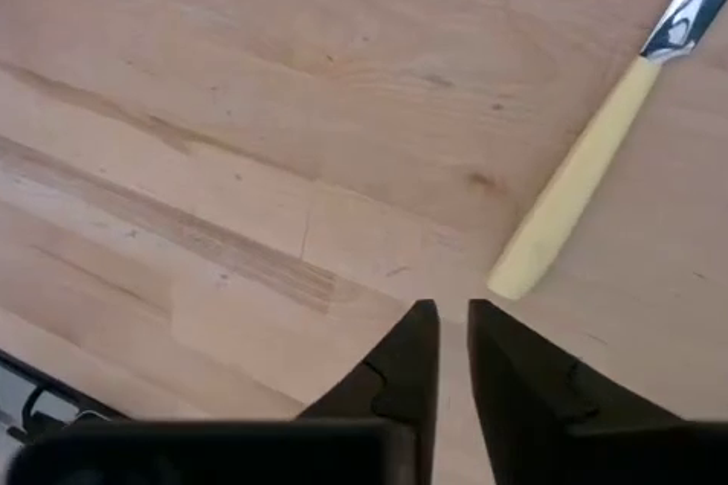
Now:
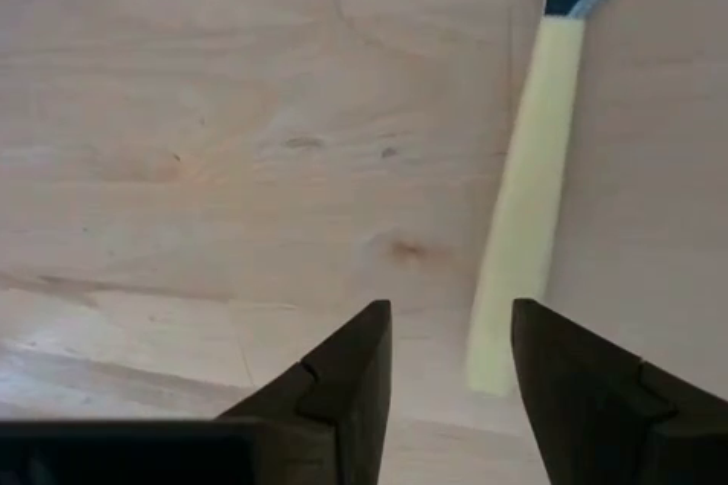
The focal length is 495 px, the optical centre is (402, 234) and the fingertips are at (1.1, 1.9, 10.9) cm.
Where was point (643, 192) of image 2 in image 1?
[657, 189]
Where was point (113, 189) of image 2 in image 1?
[259, 64]
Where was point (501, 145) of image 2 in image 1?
[578, 127]
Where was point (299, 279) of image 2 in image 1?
[385, 179]
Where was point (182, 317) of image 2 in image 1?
[266, 183]
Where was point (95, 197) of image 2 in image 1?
[238, 65]
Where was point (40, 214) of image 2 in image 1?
[177, 62]
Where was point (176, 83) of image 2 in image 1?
[357, 4]
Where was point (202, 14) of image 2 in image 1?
out of view
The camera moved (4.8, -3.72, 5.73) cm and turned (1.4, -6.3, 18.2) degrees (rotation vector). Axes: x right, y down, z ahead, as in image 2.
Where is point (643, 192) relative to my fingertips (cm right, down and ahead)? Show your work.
In image 1: (657, 189)
Lens distortion: small
Corrected for the turn = (657, 189) rotated by (-1.4, 6.3, -18.2) degrees = (701, 108)
Disparity in y = 108 − 192 = -84 px
Pixels from centre = 108 − 234 = -126 px
Depth = (focal length × move down − pixels from centre × move ahead) ÷ disparity = (495 × (-3.72) − (-126) × 5.73) ÷ (-84) = (-1841.4 − (-721.98)) ÷ (-84) = -1119.42 ÷ (-84) = 13.3 cm
Right of the camera = (x − centre x) × depth ÷ focal length = (643 − 402) × 13.3 ÷ 495 = 6.5 cm
Down from the camera = (y − centre y) × depth ÷ focal length = (192 − 234) × 13.3 ÷ 495 = -1.1 cm
Offset = (right, down, depth) − fingertips = (6.5, -1.1, 13.3) − (1.1, 1.9, 10.9) = (5.4, -3.0, 2.4) cm
Would the fingertips close on that exact spot? no
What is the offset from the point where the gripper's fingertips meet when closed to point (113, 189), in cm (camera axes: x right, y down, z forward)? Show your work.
In image 1: (259, 64)
Lens distortion: small
Corrected for the turn = (259, 64) rotated by (-1.4, 6.3, -18.2) degrees = (274, 125)
Disparity in x = 274 − 113 = 161 px
Pixels from centre = 274 − 402 = -128 px
Depth = (focal length × move right − pixels from centre × move ahead) ÷ disparity = (495 × 4.8 − (-128) × 5.73) ÷ 161 = (2376 − (-733.44)) ÷ 161 = 3109.44 ÷ 161 = 19.3 cm
Right of the camera = (x − centre x) × depth ÷ focal length = (113 − 402) × 19.3 ÷ 495 = -11.3 cm
Down from the camera = (y − centre y) × depth ÷ focal length = (189 − 234) × 19.3 ÷ 495 = -1.8 cm
Offset = (right, down, depth) − fingertips = (-11.3, -1.8, 19.3) − (1.1, 1.9, 10.9) = (-12.4, -3.7, 8.4) cm
Would the fingertips close on that exact spot? no
